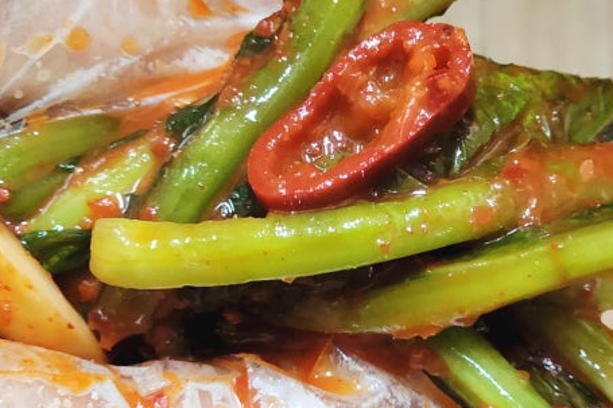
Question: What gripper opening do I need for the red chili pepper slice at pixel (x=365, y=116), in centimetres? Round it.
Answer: 1 centimetre

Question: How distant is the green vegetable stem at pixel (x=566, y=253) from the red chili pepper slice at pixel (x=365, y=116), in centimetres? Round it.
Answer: 2 centimetres

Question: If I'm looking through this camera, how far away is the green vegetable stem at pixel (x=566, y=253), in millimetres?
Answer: 151 millimetres

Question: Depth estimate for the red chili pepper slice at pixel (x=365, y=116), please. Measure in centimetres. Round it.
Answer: 15 centimetres

